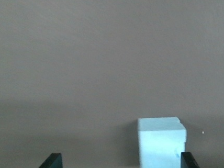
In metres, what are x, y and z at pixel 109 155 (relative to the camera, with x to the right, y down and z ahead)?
(-0.004, 0.114, 0.321)

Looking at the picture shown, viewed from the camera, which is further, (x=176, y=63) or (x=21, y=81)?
(x=21, y=81)

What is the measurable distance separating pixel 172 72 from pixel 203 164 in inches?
6.05

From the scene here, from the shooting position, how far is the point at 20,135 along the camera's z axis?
1.108 feet

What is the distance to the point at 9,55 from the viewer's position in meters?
0.33

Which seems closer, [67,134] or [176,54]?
[176,54]

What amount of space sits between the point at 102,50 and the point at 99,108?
3.44 inches

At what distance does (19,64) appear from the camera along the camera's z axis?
1.069ft

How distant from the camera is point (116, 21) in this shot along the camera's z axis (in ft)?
0.98

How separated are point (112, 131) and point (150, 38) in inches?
5.99

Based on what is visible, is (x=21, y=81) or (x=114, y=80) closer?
(x=114, y=80)

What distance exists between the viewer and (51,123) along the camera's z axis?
1.078ft

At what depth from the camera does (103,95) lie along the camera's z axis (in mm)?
313

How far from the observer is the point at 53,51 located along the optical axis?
0.32 meters

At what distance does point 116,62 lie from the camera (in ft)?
1.00

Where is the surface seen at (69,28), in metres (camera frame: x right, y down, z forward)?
(-0.062, -0.082, 0.310)

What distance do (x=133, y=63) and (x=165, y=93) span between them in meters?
0.07

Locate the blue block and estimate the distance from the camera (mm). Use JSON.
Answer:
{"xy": [160, 146], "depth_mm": 255}
